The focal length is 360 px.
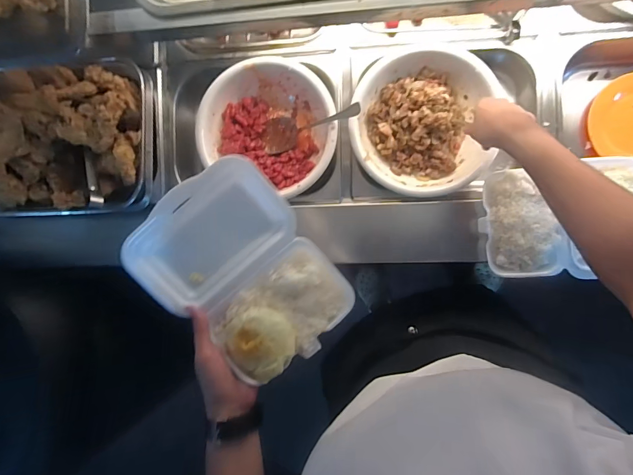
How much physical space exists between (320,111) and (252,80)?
0.14 m

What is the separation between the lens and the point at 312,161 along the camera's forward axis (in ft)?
2.27

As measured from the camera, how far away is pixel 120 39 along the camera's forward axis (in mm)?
584

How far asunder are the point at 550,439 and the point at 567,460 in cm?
1.6

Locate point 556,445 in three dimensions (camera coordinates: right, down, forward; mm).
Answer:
(149, 129, 222)

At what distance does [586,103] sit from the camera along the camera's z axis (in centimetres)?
63.7

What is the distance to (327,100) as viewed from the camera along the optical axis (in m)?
0.63

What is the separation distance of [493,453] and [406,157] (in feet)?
1.67

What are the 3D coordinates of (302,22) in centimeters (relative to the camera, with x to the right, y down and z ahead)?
(-2.7, -41.8, 70.8)

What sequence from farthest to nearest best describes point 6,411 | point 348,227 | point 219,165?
point 348,227 > point 6,411 > point 219,165

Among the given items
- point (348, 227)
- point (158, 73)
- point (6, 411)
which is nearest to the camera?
point (6, 411)

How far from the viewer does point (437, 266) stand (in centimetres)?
129.3

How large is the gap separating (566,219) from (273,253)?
1.093 ft

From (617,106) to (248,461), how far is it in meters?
0.81

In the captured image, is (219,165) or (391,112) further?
(391,112)

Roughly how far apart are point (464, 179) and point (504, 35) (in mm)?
266

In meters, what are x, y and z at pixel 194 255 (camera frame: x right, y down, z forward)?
(-0.146, 0.021, 0.439)

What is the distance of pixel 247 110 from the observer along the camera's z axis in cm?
69.6

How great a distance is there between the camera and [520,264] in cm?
56.7

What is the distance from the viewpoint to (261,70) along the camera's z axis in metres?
0.66

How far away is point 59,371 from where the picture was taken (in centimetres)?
61.8

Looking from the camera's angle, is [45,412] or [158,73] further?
[158,73]
